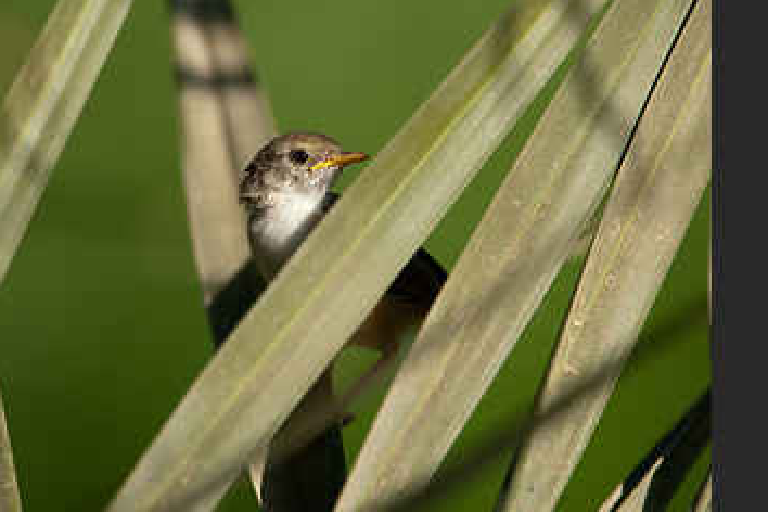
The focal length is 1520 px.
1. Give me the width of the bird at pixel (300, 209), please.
39 mm
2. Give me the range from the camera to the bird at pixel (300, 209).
374 mm
